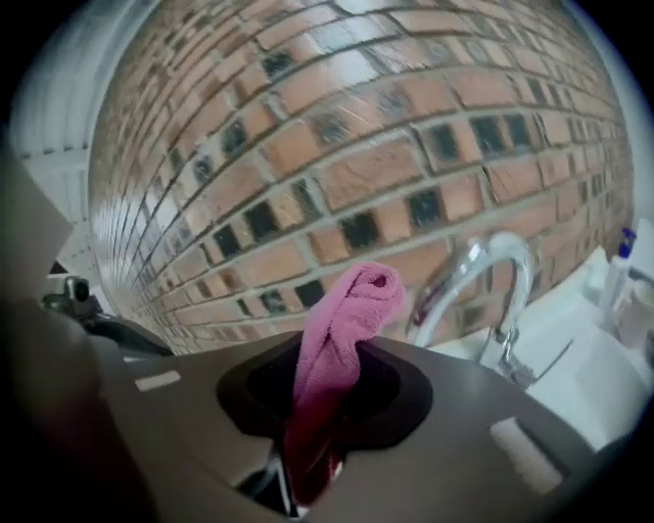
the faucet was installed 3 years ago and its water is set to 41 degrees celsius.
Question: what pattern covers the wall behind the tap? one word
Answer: brick

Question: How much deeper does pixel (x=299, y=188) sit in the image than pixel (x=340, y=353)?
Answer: 0.093 metres

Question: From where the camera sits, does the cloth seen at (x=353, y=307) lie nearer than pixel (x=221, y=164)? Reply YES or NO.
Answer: YES

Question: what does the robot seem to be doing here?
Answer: it seems to be holding up a pink cloth near a sink, maybe to wipe or move it.

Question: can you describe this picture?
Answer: a gripper holds a twisted pink cloth in front of a brick-patterned wall, with a curved chrome faucet and a white sink on the right.

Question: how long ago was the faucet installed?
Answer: it was installed 3 years ago.

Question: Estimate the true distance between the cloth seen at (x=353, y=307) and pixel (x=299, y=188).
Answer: 0.144 metres

